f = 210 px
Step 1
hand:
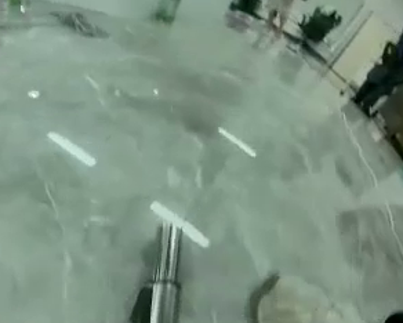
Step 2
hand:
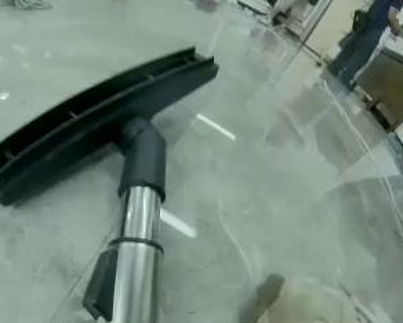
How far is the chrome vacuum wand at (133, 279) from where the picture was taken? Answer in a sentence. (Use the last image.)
Judging by eye, the chrome vacuum wand at (133, 279) is 8.9 centimeters from the camera.

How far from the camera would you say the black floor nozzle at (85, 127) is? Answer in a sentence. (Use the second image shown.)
From where the picture was taken, the black floor nozzle at (85, 127) is about 15.4 centimeters away.

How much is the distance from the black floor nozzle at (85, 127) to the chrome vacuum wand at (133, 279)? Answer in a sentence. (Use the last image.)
The chrome vacuum wand at (133, 279) lies at a distance from the black floor nozzle at (85, 127) of about 12.4 centimeters.

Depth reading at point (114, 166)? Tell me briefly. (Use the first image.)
The camera's distance to point (114, 166) comes out to 27.9 centimeters.

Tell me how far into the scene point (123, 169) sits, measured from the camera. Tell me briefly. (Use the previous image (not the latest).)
The camera's distance to point (123, 169) comes out to 28.2 centimeters.

